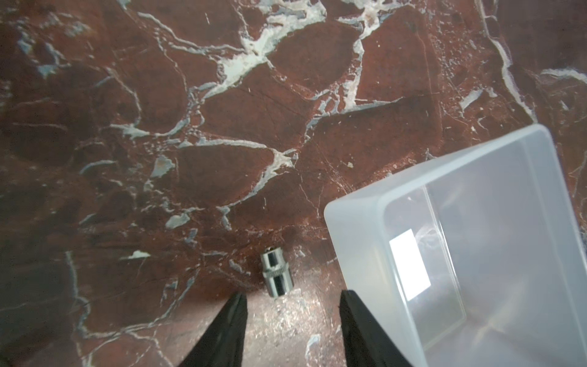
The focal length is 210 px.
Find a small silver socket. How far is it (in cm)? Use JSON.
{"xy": [275, 272], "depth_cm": 13.0}
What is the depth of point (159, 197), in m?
0.122
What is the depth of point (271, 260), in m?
0.131
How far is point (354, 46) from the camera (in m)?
0.161
